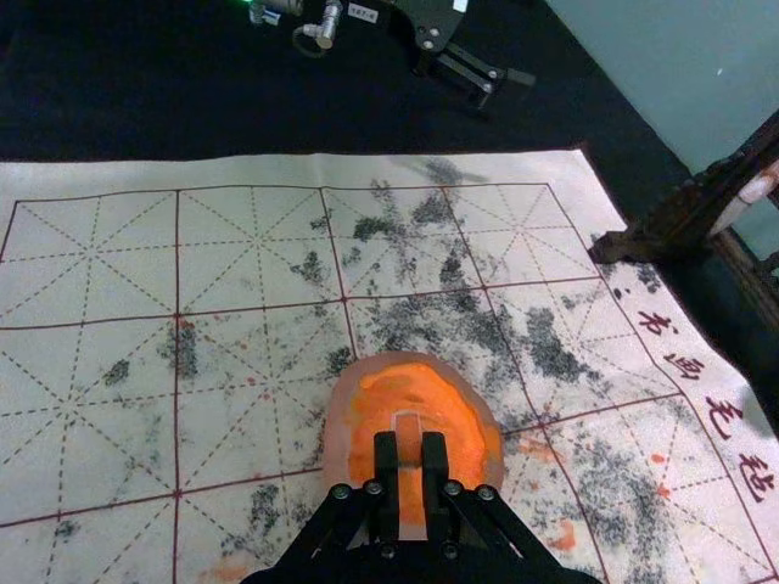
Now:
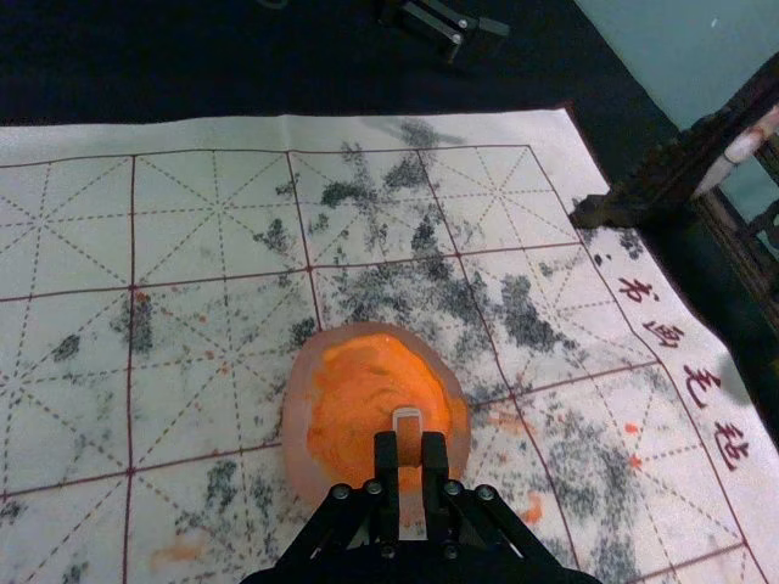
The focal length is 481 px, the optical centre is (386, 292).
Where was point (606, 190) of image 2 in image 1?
[624, 227]
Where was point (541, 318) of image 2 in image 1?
[565, 349]
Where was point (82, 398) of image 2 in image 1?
[131, 421]
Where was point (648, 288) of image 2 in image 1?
[667, 322]
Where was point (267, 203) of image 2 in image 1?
[302, 237]
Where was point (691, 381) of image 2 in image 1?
[714, 412]
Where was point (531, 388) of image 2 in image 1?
[559, 418]
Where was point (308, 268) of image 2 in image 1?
[343, 299]
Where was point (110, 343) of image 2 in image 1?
[157, 369]
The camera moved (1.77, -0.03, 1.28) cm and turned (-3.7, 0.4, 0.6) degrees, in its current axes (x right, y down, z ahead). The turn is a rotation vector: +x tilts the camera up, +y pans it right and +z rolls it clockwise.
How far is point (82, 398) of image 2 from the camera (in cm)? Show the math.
Match in image 1: (131, 421)
Lens distortion: small
Corrected for the turn = (131, 421) rotated by (3.7, -0.4, -0.6) degrees = (132, 391)
Parallax in x = 132 - 82 = 50 px
Pixels from centre = 132 - 386 = -254 px
Depth = (focal length * move right - pixels from centre * move ahead) / parallax = (481 * 1.77 - (-254) * 1.28) / 50 = (851.37 - (-325.12)) / 50 = 1176.49 / 50 = 23.5 cm
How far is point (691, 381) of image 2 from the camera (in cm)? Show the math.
Match in image 1: (714, 412)
Lens distortion: small
Corrected for the turn = (714, 412) rotated by (3.7, -0.4, -0.6) degrees = (706, 376)
Parallax in x = 706 - 691 = 15 px
Pixels from centre = 706 - 386 = 320 px
Depth = (focal length * move right - pixels from centre * move ahead) / parallax = (481 * 1.77 - 320 * 1.28) / 15 = (851.37 - 409.6) / 15 = 441.77 / 15 = 29.5 cm
